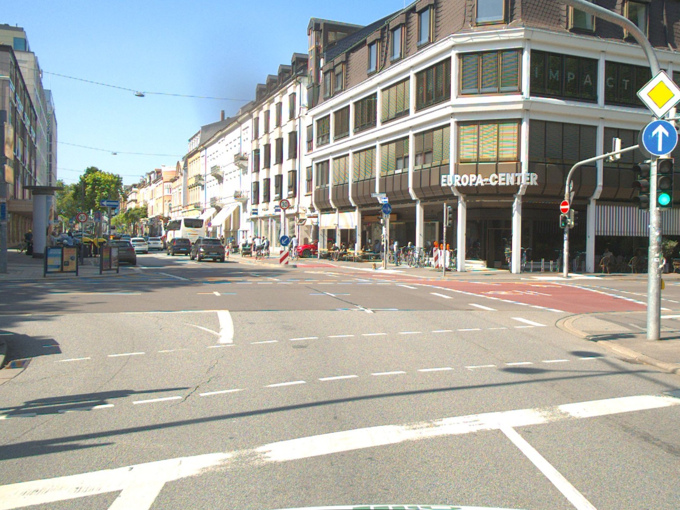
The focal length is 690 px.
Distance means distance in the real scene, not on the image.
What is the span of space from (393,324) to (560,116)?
24.6 meters

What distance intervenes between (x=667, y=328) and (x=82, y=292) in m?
14.4

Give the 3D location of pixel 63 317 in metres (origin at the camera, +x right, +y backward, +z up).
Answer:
(-5.47, -13.90, -1.18)

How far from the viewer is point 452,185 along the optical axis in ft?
114

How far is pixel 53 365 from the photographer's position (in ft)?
30.5

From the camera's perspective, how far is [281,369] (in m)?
8.56

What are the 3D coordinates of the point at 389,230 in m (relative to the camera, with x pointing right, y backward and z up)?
(3.17, -43.68, 1.52)

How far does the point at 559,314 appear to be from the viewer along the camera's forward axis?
15.8 metres

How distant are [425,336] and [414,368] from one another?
293cm

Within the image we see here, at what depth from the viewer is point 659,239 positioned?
37165 mm

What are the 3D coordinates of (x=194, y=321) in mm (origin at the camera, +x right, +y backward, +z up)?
(-2803, -13327, -1218)

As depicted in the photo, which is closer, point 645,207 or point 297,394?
point 297,394

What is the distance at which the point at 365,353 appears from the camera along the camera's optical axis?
32.0ft

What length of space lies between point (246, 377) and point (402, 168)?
33.1 m

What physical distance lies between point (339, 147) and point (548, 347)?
39.4 meters

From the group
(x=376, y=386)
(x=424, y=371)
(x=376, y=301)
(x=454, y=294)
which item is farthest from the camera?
(x=454, y=294)

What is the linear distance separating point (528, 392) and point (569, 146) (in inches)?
1160

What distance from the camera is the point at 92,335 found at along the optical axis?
11690 millimetres

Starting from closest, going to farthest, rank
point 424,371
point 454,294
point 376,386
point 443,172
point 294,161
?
1. point 376,386
2. point 424,371
3. point 454,294
4. point 443,172
5. point 294,161

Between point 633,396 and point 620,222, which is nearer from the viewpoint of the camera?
point 633,396

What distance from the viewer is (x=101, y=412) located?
6.70 metres

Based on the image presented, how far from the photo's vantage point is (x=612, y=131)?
35.4 meters

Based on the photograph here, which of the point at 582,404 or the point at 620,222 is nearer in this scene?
the point at 582,404
